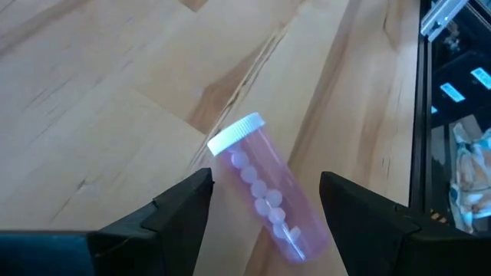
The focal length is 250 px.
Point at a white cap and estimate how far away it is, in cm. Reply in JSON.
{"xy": [238, 134], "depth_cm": 9.9}
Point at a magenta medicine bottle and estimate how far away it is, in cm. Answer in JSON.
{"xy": [268, 191], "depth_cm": 11.1}
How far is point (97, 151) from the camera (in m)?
0.10
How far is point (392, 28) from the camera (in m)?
0.25
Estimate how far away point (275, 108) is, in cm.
14.3
